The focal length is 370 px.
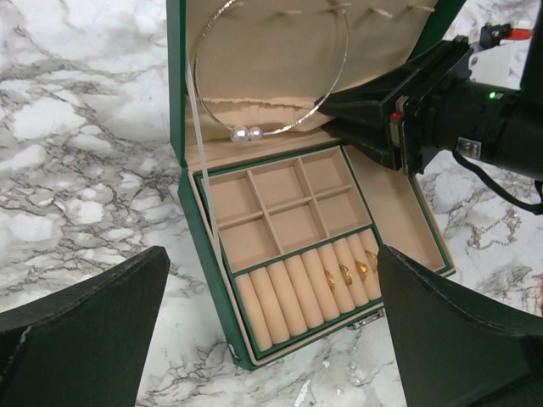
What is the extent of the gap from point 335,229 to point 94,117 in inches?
10.08

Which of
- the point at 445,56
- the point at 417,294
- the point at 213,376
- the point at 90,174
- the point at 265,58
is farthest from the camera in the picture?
the point at 90,174

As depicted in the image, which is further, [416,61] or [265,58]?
[416,61]

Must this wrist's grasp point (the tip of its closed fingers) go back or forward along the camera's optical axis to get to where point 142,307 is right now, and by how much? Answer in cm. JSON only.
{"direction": "back", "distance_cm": 2.7}

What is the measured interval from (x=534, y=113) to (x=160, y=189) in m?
0.309

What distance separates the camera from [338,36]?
280mm

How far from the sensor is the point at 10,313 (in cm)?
8.5

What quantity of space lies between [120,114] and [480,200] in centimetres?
45.3

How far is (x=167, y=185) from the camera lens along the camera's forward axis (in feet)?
1.184

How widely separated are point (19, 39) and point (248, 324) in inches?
13.57

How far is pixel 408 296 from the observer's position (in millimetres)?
108

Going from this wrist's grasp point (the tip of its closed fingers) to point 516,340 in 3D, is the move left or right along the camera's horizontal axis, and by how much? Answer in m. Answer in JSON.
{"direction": "right", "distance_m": 0.040}

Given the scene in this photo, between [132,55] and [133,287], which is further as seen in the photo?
[132,55]

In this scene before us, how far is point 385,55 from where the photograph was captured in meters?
0.317

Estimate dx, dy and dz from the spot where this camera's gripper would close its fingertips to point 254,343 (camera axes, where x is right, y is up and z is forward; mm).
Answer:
(-13, -88, 133)

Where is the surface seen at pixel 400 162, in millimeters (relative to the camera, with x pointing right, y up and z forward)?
(113, 36, 314)

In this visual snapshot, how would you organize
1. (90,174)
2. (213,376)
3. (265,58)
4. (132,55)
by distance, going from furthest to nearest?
(132,55)
(90,174)
(213,376)
(265,58)

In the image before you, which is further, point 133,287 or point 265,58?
point 265,58

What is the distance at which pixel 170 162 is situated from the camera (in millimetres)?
369

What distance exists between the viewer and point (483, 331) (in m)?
0.067

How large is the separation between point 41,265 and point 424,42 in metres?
0.378

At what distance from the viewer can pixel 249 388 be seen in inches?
12.87

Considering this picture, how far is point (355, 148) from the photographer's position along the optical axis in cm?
37.3

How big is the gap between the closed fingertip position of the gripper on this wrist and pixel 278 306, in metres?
0.165

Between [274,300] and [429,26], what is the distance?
264mm

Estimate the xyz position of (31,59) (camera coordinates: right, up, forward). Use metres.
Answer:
(-0.228, 0.137, 0.360)

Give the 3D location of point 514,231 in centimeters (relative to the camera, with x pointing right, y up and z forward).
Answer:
(33.2, -3.9, 48.0)
